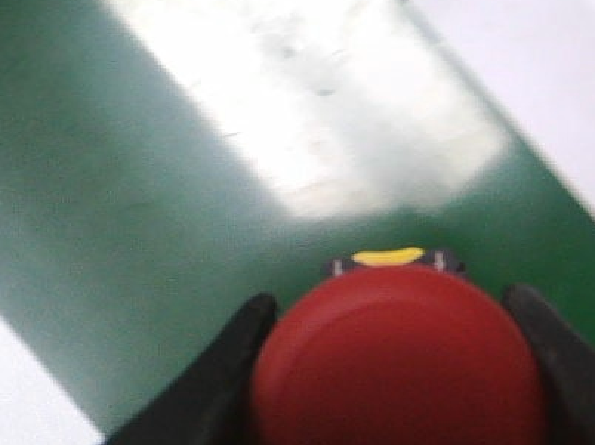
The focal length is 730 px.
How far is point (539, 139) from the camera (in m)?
0.29
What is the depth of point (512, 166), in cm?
22.0
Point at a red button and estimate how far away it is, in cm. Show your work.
Pixel: (398, 399)
Opposite edges: (250, 393), (542, 393)
Size in the image = 542 - 250 = 292 px
Real size: about 3.6 cm
Distance = focal length * real size / size in the image = 730 * 3.6 / 292 = 9.0 cm
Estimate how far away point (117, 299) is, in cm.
21.3
